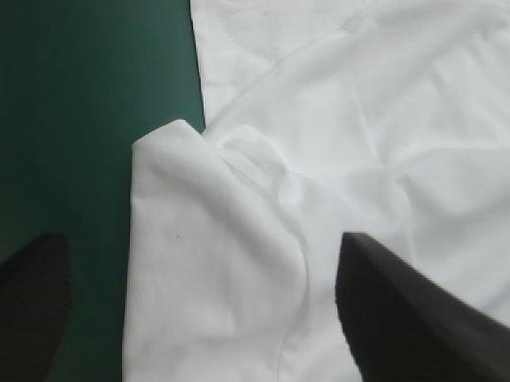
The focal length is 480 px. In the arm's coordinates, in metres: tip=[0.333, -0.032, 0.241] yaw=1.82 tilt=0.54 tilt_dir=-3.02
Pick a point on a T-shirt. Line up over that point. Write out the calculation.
T-shirt: at (216, 251)
Where the gripper would land: (185, 242)
Error right in the image ~ 0.019 m
Error up in the image ~ -0.007 m
Image right, in the arm's axes = (cos(yaw), sin(yaw)) = (cos(1.82), sin(1.82)) = (-0.247, 0.969)
Image up, in the arm's axes = (-sin(yaw), cos(yaw)) = (-0.969, -0.247)
Move = error right * image right + error up * image up = 0.019 * (-0.247, 0.969) + (-0.007) * (-0.969, -0.247) = (0.002, 0.020) m
Target = tip + move = (0.333, -0.032) + (0.002, 0.020) = (0.335, -0.012) m
Distance to move = sqrt(0.002**2 + 0.020**2) = 0.02010 m
Lined up before moving (within 0.02 m)? 0.02010 >= 0.02, so no
